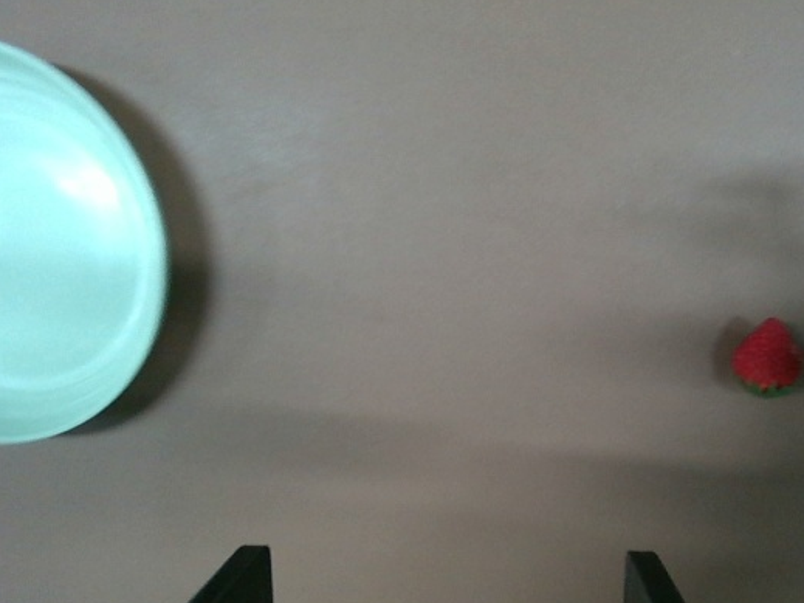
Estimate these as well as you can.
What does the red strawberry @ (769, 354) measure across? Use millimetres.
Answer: About 31 mm.
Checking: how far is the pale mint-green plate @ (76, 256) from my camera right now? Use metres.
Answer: About 0.312 m.
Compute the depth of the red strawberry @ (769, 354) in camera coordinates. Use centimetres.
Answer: About 28.7 cm.
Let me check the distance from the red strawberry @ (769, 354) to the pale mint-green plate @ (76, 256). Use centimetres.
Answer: About 35.6 cm.
